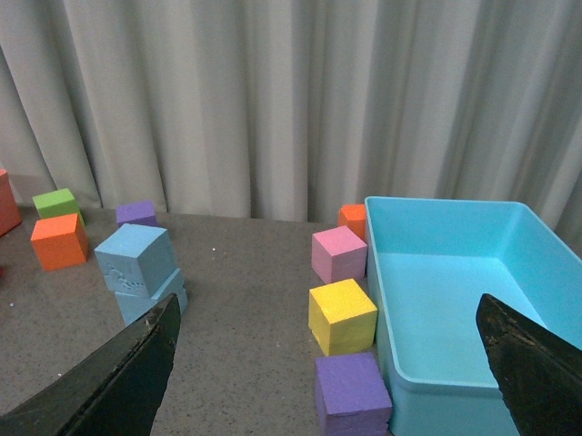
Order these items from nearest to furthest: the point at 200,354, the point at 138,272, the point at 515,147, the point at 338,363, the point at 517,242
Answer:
the point at 338,363
the point at 138,272
the point at 200,354
the point at 517,242
the point at 515,147

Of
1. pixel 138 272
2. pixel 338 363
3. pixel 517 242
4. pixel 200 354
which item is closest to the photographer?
pixel 338 363

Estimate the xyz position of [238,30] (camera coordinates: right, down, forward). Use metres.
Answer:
(-0.082, -0.300, 0.561)

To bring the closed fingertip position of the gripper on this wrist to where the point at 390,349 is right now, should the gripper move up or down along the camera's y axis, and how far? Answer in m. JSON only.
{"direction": "down", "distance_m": 0.087}

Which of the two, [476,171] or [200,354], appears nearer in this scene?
[200,354]

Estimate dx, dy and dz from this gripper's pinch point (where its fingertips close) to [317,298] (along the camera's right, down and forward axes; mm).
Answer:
(22, 65, 314)

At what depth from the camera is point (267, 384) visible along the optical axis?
0.393 metres

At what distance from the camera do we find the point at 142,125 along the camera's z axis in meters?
0.632

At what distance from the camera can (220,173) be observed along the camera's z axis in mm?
660

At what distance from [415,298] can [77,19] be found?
63.6 cm

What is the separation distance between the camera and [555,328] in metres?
0.444

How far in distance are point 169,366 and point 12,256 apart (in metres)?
0.666

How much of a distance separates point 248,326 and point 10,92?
59.0cm

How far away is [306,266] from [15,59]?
0.572 metres

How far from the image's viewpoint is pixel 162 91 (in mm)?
621

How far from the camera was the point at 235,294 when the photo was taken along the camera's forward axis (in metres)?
0.516

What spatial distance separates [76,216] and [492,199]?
73.0 cm

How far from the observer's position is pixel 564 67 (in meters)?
0.585

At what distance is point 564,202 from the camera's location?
0.669m

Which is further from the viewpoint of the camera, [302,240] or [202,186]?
[202,186]

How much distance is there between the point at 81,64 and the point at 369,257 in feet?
1.744

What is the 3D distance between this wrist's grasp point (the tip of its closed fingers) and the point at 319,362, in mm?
275

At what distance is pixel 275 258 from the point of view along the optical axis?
1.944ft

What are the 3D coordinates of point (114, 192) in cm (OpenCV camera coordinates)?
(-34.7, -5.9, 70.6)

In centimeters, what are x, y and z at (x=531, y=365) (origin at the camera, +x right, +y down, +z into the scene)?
(5.3, 3.2, 8.0)

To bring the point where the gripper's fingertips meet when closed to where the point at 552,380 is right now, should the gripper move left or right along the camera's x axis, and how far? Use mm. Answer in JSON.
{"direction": "right", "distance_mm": 46}

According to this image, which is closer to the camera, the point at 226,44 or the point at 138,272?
the point at 138,272
